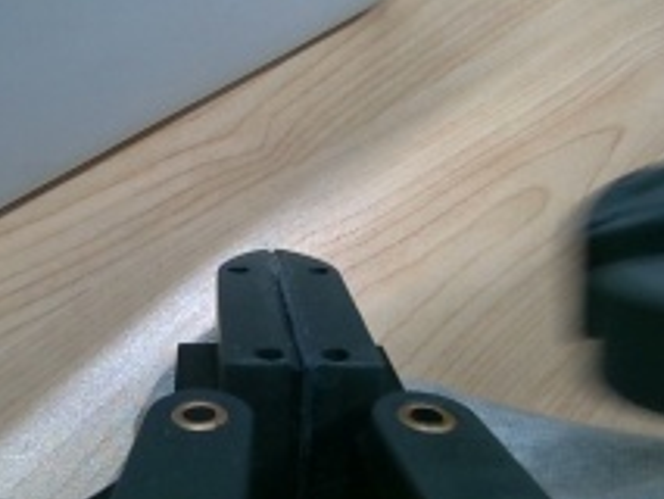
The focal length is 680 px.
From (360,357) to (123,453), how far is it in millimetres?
58

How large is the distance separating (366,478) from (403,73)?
0.536 feet

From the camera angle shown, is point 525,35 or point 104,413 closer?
point 104,413

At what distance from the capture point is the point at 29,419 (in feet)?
0.379

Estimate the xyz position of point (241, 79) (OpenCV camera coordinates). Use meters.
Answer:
(-0.027, -0.049, 0.196)

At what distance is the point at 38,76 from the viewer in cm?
12.2

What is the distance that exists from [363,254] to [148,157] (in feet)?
0.191

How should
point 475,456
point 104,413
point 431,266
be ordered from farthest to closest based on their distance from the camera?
1. point 431,266
2. point 104,413
3. point 475,456

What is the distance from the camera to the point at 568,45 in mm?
260

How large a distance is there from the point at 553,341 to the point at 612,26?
0.162 m

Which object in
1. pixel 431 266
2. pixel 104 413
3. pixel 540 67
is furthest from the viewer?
pixel 540 67

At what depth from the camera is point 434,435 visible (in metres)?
0.073

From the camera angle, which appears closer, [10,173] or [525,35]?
[10,173]

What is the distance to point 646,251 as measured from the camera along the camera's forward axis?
0.287 ft

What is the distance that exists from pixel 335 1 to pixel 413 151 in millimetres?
51

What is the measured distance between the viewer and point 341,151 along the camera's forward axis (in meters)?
0.188

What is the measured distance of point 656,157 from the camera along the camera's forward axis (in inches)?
8.99

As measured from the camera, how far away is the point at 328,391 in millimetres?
81

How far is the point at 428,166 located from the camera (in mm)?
195

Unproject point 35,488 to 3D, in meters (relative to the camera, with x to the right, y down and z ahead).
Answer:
(-0.051, 0.041, 0.109)

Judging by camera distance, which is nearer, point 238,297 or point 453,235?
point 238,297

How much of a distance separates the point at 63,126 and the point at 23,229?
25 mm

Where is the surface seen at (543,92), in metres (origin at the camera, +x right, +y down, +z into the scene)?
(0.067, -0.051, 0.236)
